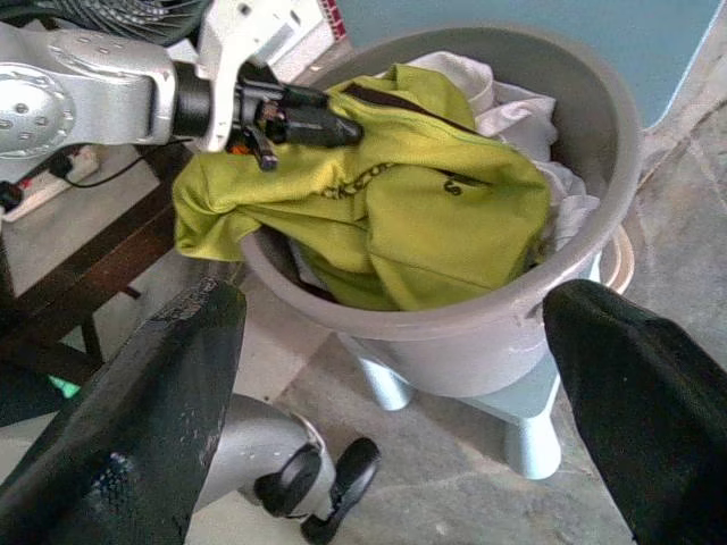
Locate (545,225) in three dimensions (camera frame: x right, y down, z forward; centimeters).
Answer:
(14.0, -3.3, 34.9)

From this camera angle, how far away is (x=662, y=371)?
6.6 centimetres

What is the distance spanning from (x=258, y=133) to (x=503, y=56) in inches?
9.59

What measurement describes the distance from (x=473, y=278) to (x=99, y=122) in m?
0.25

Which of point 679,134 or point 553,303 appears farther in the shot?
point 679,134

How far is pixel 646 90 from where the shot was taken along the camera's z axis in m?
0.42

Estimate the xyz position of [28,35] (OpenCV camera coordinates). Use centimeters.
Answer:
(-17.2, -12.0, 23.7)

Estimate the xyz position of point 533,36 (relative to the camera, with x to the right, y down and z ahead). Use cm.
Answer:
(14.6, -19.6, 38.7)

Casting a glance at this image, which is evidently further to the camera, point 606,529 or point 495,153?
point 606,529

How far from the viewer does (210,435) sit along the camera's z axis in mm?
82

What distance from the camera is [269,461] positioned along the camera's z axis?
0.44m

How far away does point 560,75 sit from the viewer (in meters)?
0.38

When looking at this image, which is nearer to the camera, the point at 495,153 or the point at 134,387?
the point at 134,387

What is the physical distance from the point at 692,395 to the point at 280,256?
0.35 metres

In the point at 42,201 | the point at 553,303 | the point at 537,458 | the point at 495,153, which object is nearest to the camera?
the point at 553,303

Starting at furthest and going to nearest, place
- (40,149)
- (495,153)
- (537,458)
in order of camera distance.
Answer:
(537,458) > (495,153) > (40,149)

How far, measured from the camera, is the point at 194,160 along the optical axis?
0.38 metres

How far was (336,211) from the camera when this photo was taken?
1.173 feet

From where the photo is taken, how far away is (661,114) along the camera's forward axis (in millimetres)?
433

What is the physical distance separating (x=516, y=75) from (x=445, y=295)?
0.772 feet

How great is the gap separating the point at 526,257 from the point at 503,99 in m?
0.19

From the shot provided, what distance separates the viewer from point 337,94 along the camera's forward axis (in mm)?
387

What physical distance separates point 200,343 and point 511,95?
1.408ft
